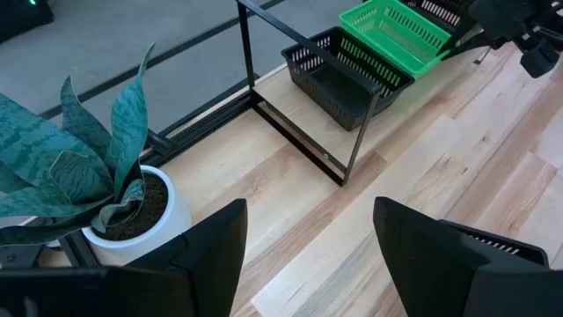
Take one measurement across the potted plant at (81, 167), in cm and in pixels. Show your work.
Actual size ≈ 15.6 cm
Edges: (63, 84), (98, 245)
Apparent size = √((98 − 63)² + (245 − 84)²) = 165 px
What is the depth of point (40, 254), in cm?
34.0
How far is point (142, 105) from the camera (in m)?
0.225
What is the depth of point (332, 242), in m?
0.360
